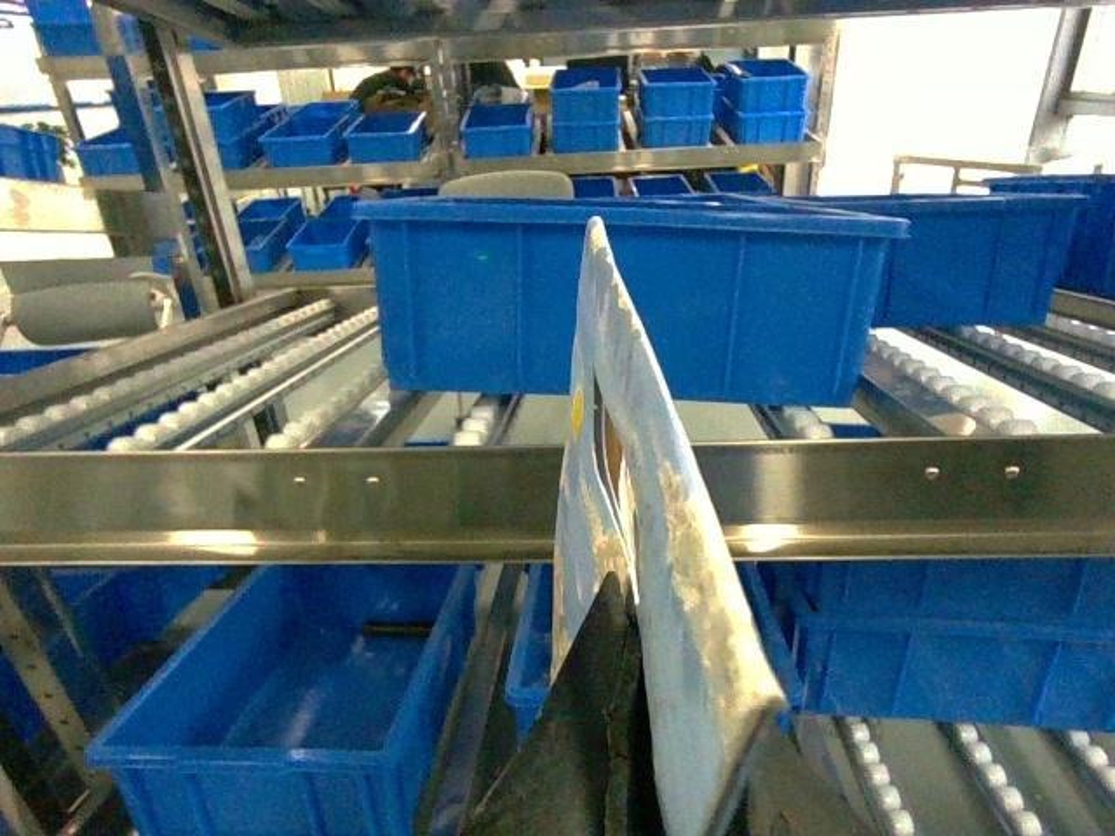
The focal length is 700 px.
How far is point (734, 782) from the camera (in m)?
0.062
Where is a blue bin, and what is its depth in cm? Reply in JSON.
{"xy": [291, 721], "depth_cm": 102.8}
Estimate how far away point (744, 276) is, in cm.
59.2
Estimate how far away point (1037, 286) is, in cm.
87.2
